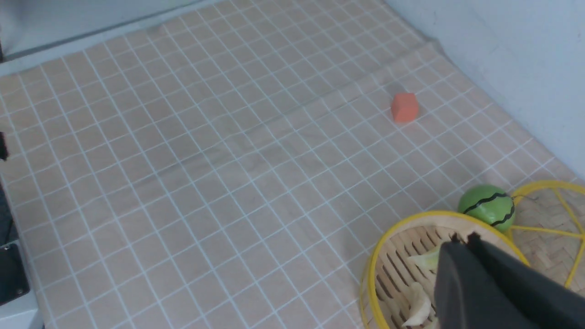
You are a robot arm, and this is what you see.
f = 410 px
farther object (point [452, 173] | point [346, 80]) - Point [346, 80].
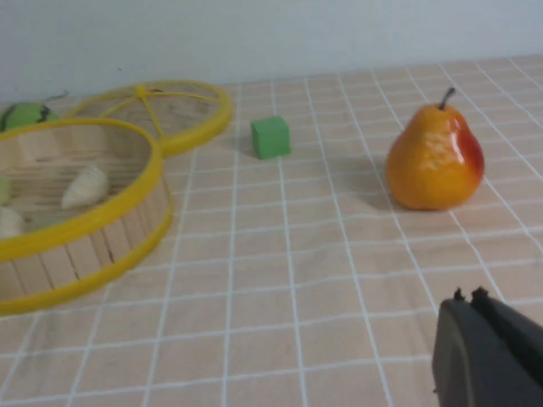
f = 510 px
farther object (point [360, 201] | point [28, 44]) - Point [28, 44].
